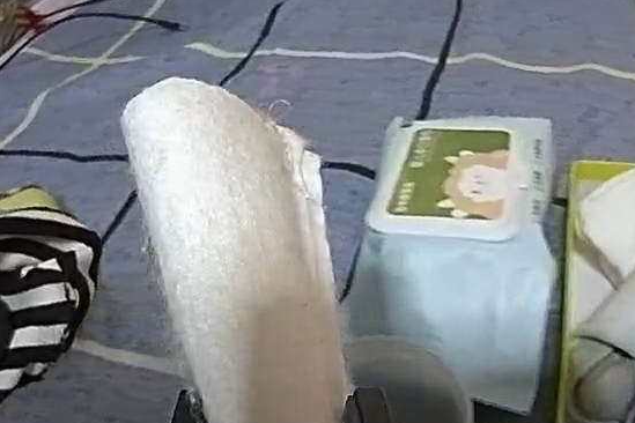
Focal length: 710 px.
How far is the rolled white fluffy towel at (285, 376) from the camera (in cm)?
11.2
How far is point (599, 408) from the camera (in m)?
0.25
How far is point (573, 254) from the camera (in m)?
0.31
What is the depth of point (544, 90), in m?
0.46
